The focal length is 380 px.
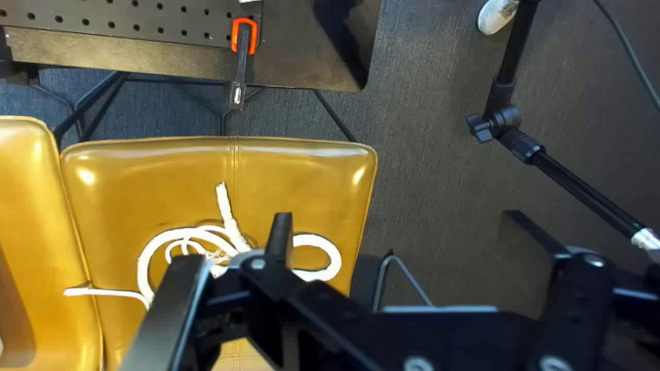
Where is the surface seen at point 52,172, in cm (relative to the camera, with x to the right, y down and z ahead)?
(-36.1, -1.8, 49.4)

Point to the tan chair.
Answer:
[154, 180]

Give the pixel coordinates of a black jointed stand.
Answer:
(515,141)

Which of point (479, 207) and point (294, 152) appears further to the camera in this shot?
point (479, 207)

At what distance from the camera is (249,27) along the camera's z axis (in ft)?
1.538

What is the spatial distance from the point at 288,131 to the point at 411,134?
1.646ft

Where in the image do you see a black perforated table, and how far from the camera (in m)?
[118,20], 0.444 m

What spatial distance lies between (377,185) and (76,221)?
1.174 meters

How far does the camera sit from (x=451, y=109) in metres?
1.505

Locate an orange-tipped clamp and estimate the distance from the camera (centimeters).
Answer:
[242,64], 48.0 centimeters

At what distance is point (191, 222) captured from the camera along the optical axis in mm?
585

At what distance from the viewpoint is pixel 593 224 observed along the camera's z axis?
1.960 metres

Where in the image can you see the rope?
(232, 229)

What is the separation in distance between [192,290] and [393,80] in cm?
138.5

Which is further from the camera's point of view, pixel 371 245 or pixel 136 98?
pixel 371 245

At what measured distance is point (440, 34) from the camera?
1.370 metres

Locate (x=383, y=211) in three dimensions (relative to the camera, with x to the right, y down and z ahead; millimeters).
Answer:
(232, 106, 1623)

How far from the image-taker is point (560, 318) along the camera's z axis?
0.083 metres

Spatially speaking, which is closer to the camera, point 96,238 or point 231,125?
point 96,238

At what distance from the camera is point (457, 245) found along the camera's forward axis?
1799 mm

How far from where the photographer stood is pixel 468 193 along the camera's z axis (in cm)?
170.6

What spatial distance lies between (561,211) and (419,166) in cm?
84.8
